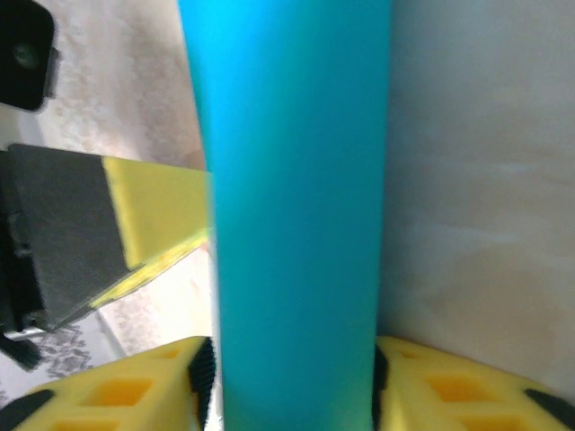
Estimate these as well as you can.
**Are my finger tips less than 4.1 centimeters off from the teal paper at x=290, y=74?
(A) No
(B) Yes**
A

